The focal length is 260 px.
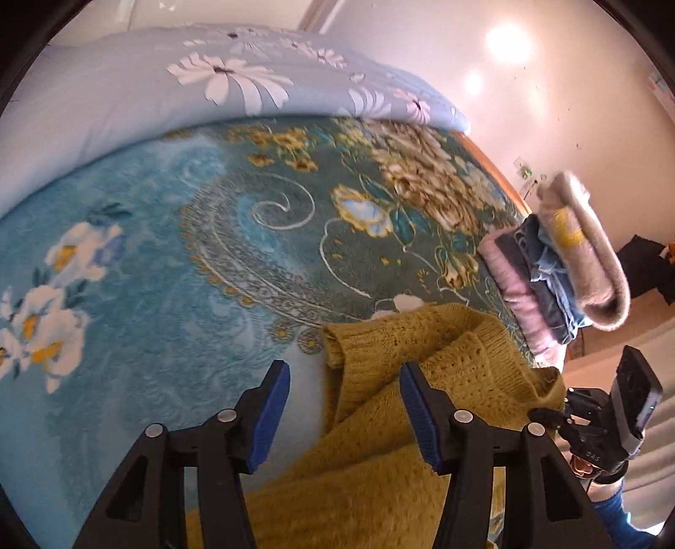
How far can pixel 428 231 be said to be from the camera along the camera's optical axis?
0.349 meters

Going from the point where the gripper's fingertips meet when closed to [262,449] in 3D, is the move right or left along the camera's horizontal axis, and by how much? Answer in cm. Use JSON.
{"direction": "left", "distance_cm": 2.6}

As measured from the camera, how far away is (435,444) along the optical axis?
68mm

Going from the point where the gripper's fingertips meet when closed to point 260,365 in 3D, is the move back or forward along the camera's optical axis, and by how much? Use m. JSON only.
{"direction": "forward", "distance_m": 0.055}

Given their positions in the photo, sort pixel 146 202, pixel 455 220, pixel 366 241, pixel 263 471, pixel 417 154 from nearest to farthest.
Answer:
pixel 263 471, pixel 146 202, pixel 366 241, pixel 455 220, pixel 417 154

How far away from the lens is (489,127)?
1.408 meters

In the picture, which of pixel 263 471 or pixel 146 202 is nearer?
pixel 263 471

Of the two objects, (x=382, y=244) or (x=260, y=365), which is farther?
(x=382, y=244)

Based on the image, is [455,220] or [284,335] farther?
[455,220]

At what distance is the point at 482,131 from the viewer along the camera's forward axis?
1465 millimetres

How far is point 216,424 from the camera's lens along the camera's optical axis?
68 millimetres

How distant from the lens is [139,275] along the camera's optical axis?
6.60 inches

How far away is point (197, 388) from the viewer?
158 mm

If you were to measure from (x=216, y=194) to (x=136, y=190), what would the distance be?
0.094 meters

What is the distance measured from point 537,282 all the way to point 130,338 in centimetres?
48.8

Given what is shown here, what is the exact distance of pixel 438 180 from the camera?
17.99 inches

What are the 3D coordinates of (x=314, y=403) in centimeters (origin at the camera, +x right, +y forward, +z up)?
(-2.1, 18.9, -8.2)

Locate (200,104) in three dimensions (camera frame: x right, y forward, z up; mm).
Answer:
(-182, 226, 248)

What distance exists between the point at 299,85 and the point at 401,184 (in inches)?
9.40

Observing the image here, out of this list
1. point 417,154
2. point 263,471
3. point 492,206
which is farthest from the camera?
point 492,206

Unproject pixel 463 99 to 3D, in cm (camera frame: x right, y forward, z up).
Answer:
(95.9, 143.7, 157.2)

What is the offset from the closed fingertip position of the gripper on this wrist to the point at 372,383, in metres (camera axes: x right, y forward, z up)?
(0.024, 0.064, -0.032)

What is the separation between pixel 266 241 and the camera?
0.233m

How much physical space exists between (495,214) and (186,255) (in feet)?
2.060

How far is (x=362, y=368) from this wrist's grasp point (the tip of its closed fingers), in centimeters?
7.0

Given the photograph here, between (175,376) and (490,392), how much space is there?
251 mm

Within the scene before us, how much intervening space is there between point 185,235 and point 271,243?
82 millimetres
